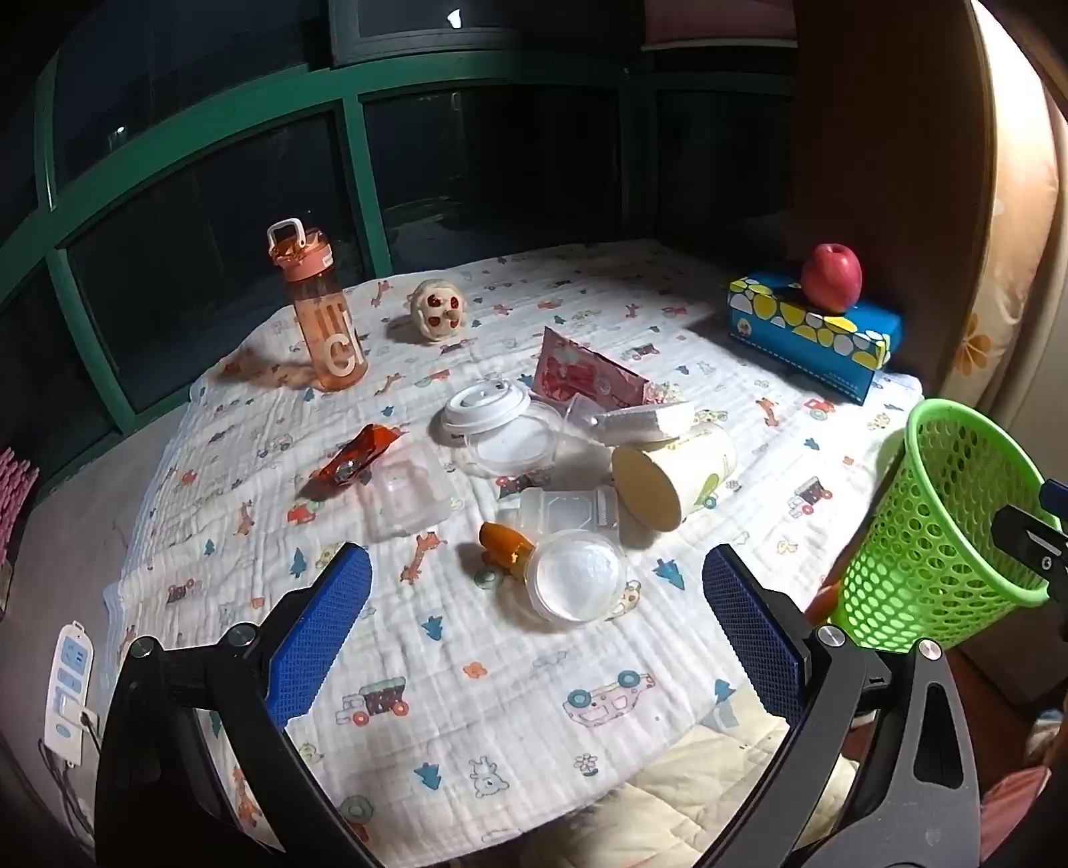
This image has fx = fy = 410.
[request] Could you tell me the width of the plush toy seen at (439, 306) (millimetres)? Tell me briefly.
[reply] Something like 76 mm.
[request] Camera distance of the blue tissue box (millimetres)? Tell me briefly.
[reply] It's 369 mm away.
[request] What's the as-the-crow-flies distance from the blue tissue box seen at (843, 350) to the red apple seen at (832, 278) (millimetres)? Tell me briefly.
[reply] Roughly 84 mm.
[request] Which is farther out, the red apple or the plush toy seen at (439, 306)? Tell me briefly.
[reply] The plush toy is deeper.
